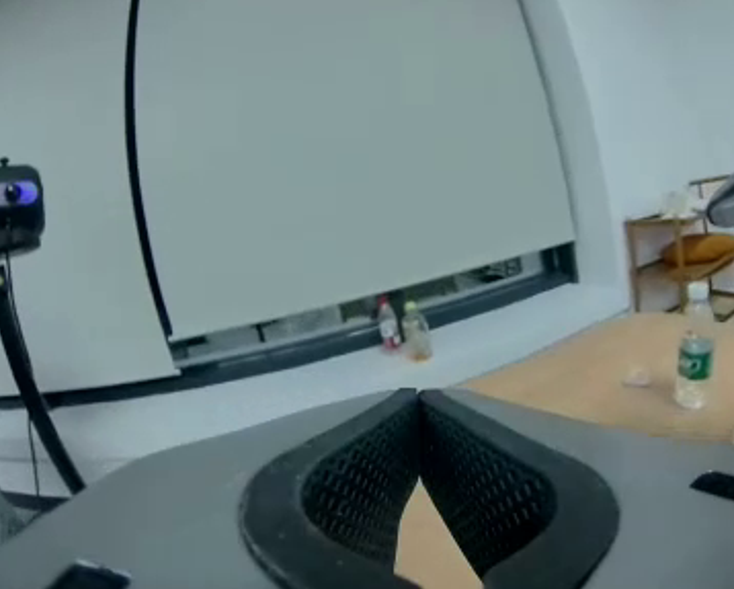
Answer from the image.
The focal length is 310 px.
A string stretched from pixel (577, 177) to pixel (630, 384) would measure 100.4 cm.
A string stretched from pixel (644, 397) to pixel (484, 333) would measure 68.9 cm.
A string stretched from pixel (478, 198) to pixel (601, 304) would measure 70.0 cm.
